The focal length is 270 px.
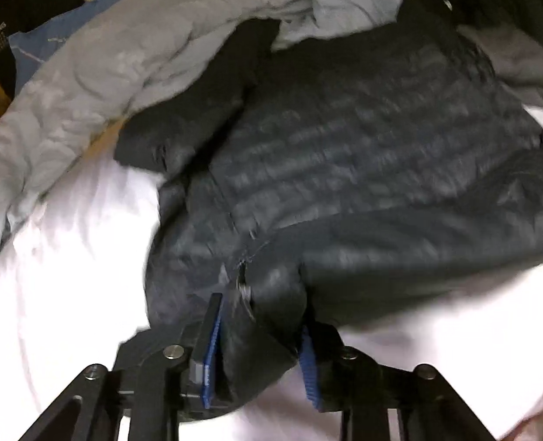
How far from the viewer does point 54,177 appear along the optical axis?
1.377ft

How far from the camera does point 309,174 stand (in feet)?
0.835

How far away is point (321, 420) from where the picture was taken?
0.452 feet

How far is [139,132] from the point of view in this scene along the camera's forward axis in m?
0.317

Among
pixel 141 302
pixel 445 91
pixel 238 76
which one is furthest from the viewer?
pixel 238 76

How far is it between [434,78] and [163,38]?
21.87 inches

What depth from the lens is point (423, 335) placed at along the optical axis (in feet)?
0.526

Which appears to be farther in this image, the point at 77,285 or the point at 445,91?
the point at 445,91

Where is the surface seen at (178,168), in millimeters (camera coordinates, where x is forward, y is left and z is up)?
(264, 95, 55)

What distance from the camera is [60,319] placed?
0.216 m

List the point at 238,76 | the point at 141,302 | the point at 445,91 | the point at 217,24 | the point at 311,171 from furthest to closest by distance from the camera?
the point at 217,24, the point at 238,76, the point at 445,91, the point at 311,171, the point at 141,302

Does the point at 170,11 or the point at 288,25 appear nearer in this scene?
the point at 170,11

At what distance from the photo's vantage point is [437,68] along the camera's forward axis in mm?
298

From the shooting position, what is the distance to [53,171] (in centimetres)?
42.0

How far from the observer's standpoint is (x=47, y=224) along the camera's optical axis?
33.2 centimetres

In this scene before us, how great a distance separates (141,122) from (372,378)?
40.0 cm

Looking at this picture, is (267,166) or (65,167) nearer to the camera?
(267,166)

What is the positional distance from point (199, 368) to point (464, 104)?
40.8 cm

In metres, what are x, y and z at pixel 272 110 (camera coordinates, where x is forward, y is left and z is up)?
(0.338, -0.003, 0.147)

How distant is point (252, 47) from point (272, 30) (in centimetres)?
6.5

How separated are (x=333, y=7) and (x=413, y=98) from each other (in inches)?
17.13

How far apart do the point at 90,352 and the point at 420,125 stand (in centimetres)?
42.8

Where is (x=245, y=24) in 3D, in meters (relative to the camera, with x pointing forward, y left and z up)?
(0.482, 0.049, 0.440)
